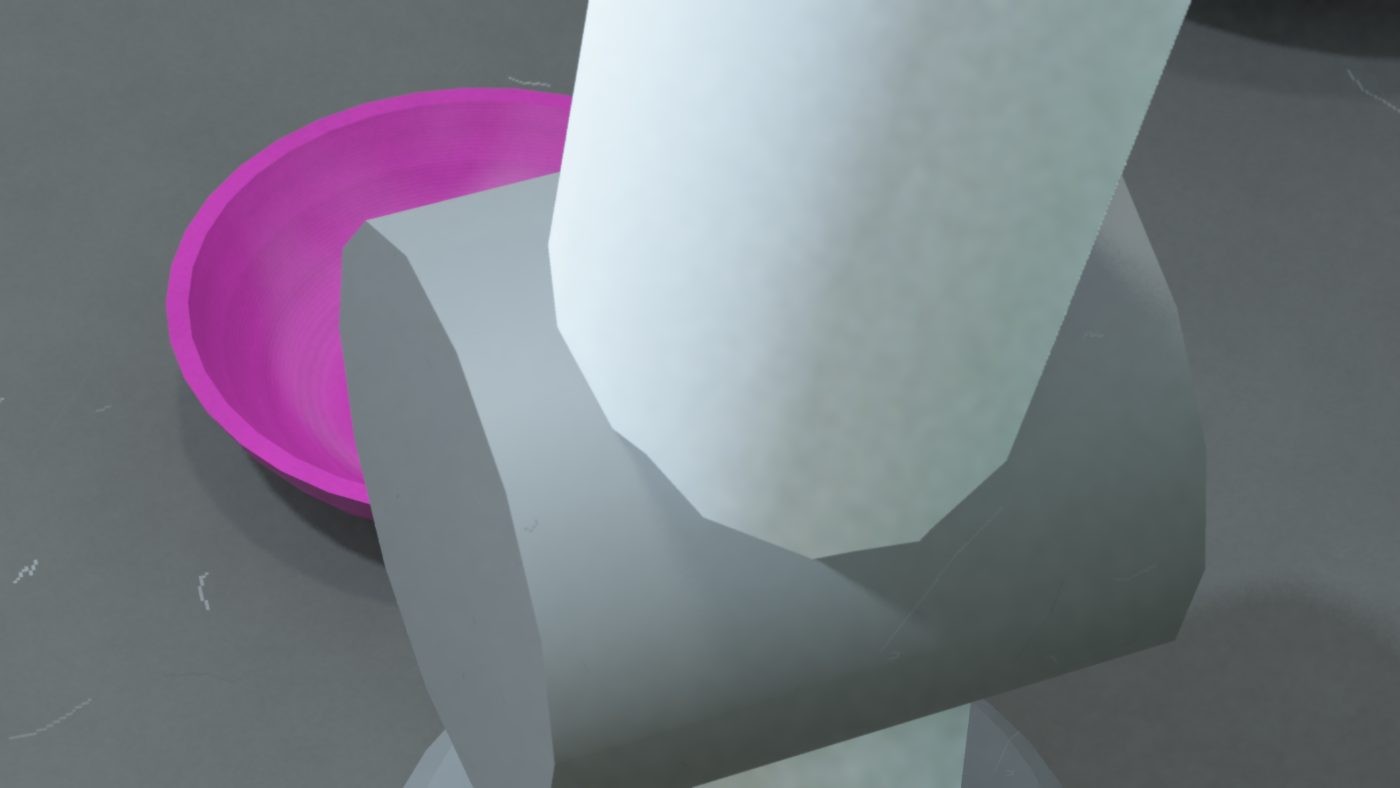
How far is the spot at (416,644) from where the picture was taken? Roughly is fine. Answer: 40 cm
Is the spot at (811,153) less than 60 cm away from where the picture was taken? Answer: yes
Tell me how far it is between the spot at (846,763) and the spot at (1097,136). Roughly is fine. Answer: 10 cm
Guess how far the spot at (958,667) is from the lens. Roughly is fine. Answer: 37 cm
